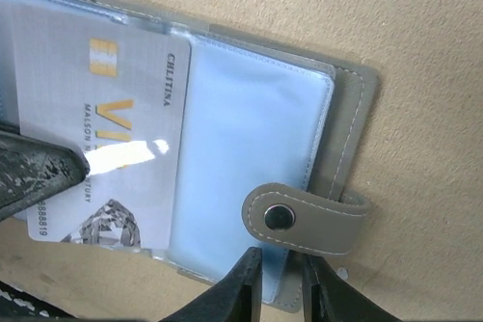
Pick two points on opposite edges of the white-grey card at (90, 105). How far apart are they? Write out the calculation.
True size: about 8.4 cm
Edge pixels: (76, 242), (100, 22)
Apparent size = sqrt((100 - 76)^2 + (242 - 22)^2) = 221 px
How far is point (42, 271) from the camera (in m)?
0.20
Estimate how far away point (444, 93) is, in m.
0.12
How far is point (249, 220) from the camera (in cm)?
11.9
